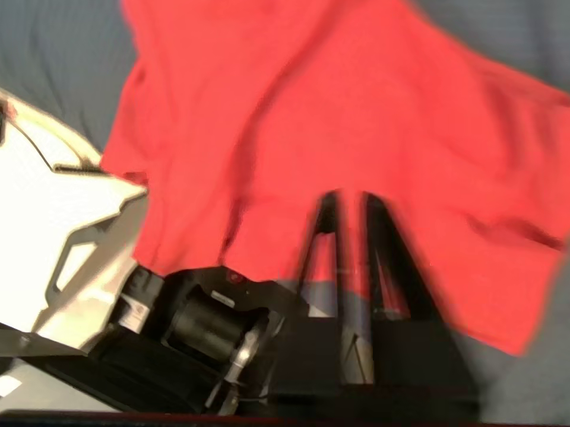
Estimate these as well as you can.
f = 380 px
How far is the point at (551,408) from where the picture was taken? Answer: 265 millimeters
What's the depth to the point at (197,296)? Answer: 686 millimeters
How far does the point at (344,167) sit from the garment at (352,107)? Answer: 34 millimeters
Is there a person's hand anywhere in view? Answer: No, there is no hand in view.
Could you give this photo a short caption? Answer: Crumpled red cloth beneath a black gripper
Compute the depth of the garment at (352,107) in camera coordinates. Answer: 214 millimeters
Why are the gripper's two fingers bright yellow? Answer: They're black, not yellow.
